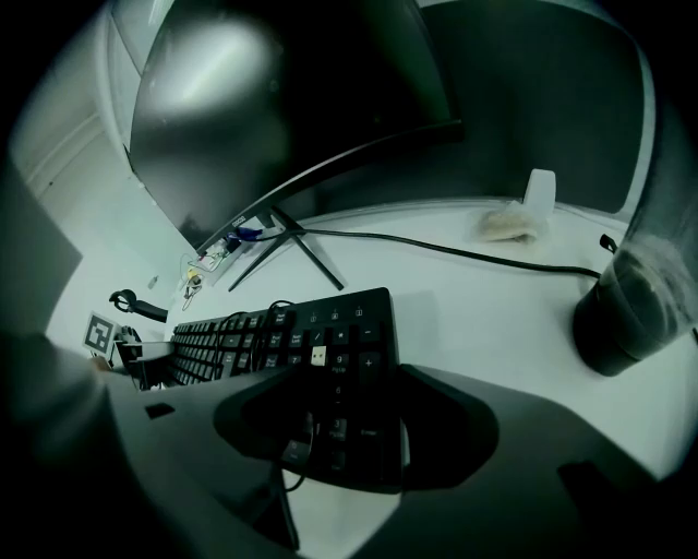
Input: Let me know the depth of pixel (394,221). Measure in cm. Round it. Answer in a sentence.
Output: The distance from the camera to pixel (394,221) is 24 cm.
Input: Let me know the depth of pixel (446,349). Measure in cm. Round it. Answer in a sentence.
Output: The distance from the camera to pixel (446,349) is 11 cm.
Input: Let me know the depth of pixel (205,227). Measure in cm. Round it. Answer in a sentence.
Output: The distance from the camera to pixel (205,227) is 28 cm.
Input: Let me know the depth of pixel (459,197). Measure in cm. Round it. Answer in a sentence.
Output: The distance from the camera to pixel (459,197) is 20 cm.
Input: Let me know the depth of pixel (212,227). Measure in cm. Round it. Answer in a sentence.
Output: The distance from the camera to pixel (212,227) is 27 cm.
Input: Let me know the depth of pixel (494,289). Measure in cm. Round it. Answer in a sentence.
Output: The distance from the camera to pixel (494,289) is 12 cm.
